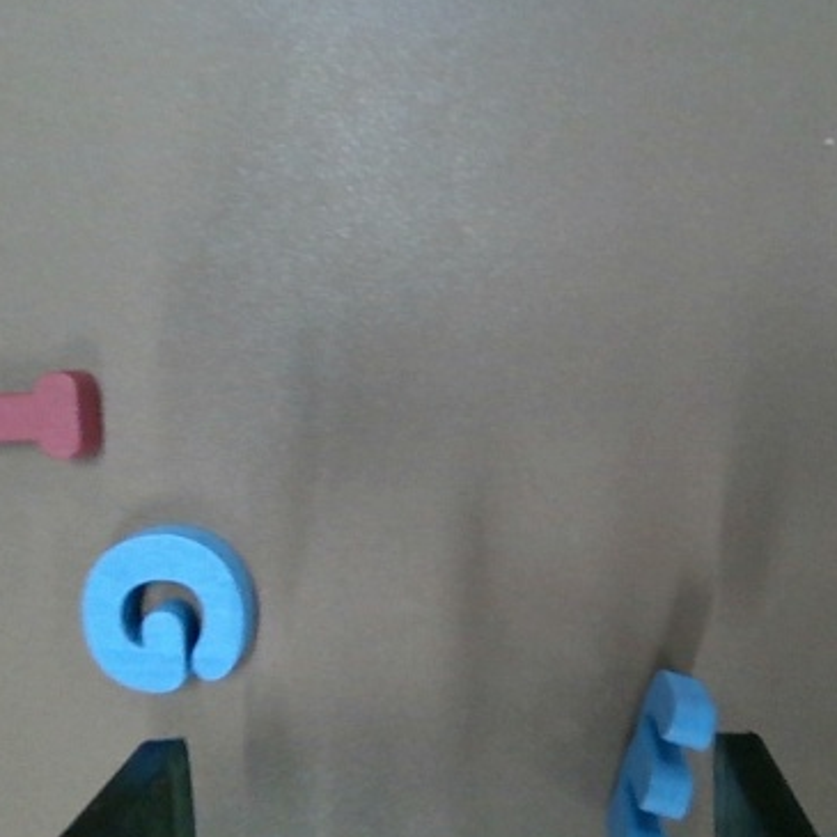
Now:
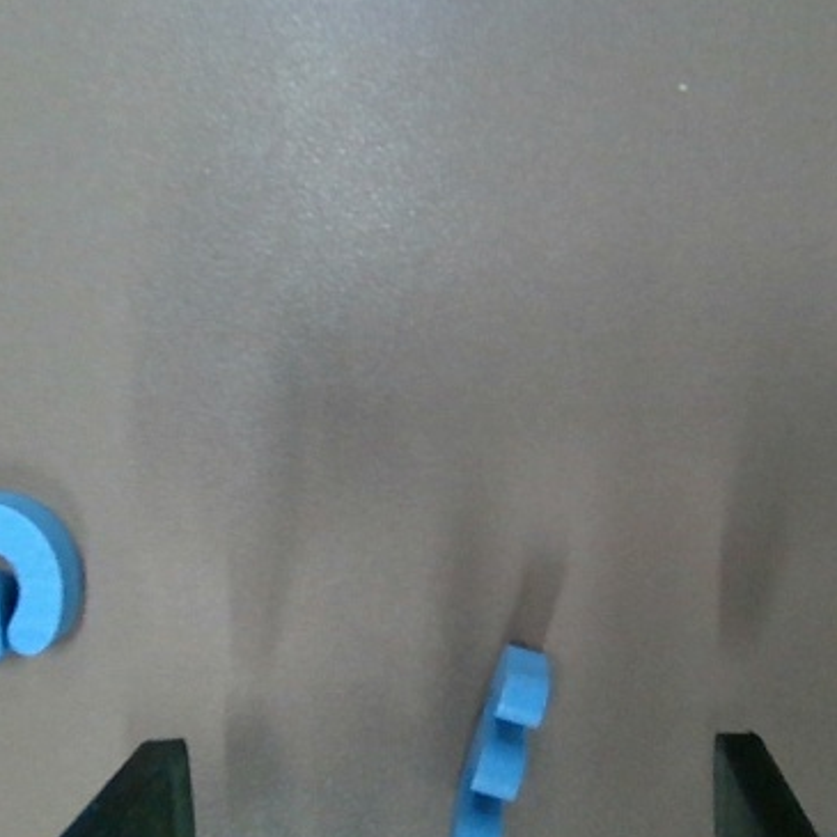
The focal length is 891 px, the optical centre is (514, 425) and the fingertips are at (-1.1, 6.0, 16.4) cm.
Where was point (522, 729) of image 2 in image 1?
[683, 751]
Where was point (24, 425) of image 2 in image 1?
[204, 462]
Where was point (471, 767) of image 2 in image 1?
[631, 786]
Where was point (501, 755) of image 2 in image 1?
[669, 776]
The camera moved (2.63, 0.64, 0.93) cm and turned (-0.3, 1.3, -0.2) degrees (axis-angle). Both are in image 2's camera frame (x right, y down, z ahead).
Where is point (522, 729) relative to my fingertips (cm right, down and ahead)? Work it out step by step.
In image 1: (683, 751)
Lens distortion: small
Without the rotation = (683, 751) rotated by (0.3, -1.3, 0.2) degrees = (661, 745)
Disparity in x = 661 - 522 = 139 px
Pixels from centre = 661 - 514 = 147 px
Depth = (focal length * move right - pixels from centre * move ahead) / disparity = (891 * 2.63 - 147 * 0.93) / 139 = (2343.33 - 136.71) / 139 = 2206.62 / 139 = 15.9 cm
Right of the camera = (x - centre x) * depth / focal length = (522 - 514) * 15.9 / 891 = 0.1 cm
Down from the camera = (y - centre y) * depth / focal length = (729 - 425) * 15.9 / 891 = 5.4 cm
Offset = (right, down, depth) - fingertips = (0.1, 5.4, 15.9) - (-1.1, 6.0, 16.4) = (1.2, -0.6, -0.5) cm
Would the fingertips close on that exact spot? yes
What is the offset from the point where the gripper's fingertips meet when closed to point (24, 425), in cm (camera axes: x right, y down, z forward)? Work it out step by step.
In image 1: (204, 462)
Lens distortion: small
Without the rotation = (204, 462) rotated by (0.3, -1.3, 0.2) degrees = (181, 456)
Disparity in x = 181 - 24 = 157 px
Pixels from centre = 181 - 514 = -333 px
Depth = (focal length * move right - pixels from centre * move ahead) / disparity = (891 * 2.63 - (-333) * 0.93) / 157 = (2343.33 - (-309.69)) / 157 = 2653.02 / 157 = 16.9 cm
Right of the camera = (x - centre x) * depth / focal length = (24 - 514) * 16.9 / 891 = -9.3 cm
Down from the camera = (y - centre y) * depth / focal length = (425 - 425) * 16.9 / 891 = 0.0 cm
Offset = (right, down, depth) - fingertips = (-9.3, 0.0, 16.9) - (-1.1, 6.0, 16.4) = (-8.2, -6.0, 0.5) cm
Would the fingertips close on that exact spot? no
